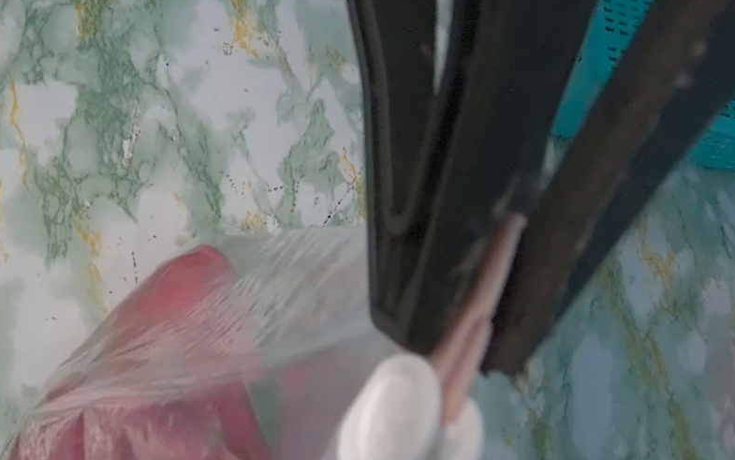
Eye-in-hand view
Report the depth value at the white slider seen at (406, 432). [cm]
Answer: 7.7
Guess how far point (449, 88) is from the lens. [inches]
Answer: 3.1
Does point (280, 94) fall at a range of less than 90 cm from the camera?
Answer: yes
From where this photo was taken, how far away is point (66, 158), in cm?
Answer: 36.9
